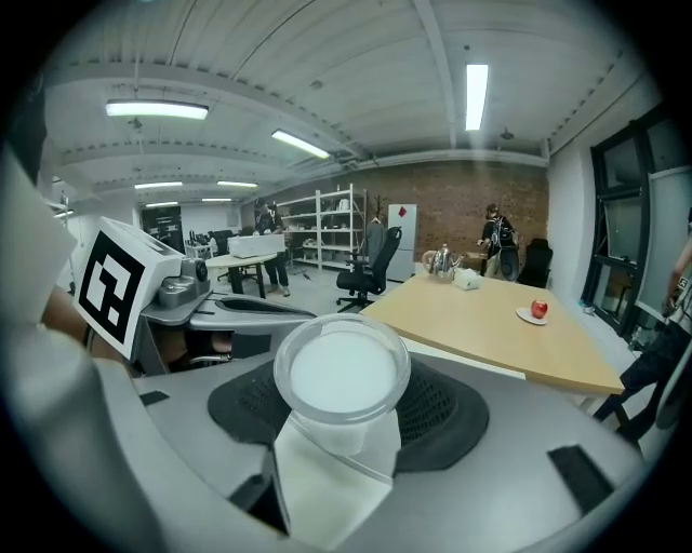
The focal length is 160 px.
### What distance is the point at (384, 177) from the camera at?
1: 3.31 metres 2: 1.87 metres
1: 3.31 metres

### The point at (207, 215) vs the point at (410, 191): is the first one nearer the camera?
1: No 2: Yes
1: No

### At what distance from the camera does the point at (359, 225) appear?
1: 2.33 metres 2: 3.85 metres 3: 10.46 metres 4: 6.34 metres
2: 3.85 metres

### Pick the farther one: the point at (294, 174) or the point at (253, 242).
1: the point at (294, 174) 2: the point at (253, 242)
1: the point at (294, 174)

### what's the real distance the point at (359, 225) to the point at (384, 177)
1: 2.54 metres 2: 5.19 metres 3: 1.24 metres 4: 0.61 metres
3: 1.24 metres

